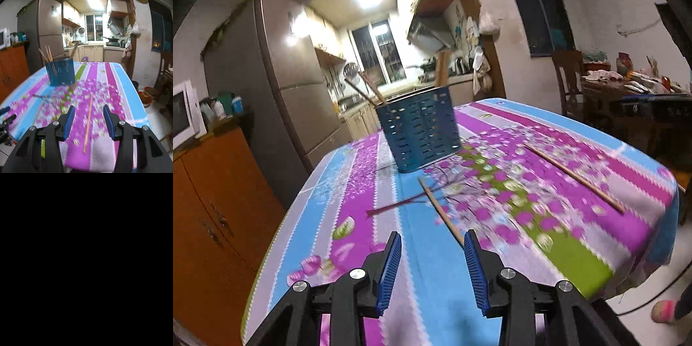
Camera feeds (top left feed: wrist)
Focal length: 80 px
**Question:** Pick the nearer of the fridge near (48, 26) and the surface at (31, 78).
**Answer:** the surface at (31, 78)

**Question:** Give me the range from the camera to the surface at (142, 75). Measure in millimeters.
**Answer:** 1387 mm

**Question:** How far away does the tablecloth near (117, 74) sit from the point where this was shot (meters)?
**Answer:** 0.504 m

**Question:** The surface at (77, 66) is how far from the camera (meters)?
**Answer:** 0.689 m

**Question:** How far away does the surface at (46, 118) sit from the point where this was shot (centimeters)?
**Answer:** 25.1 cm

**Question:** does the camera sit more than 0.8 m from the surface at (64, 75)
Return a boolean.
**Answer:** false

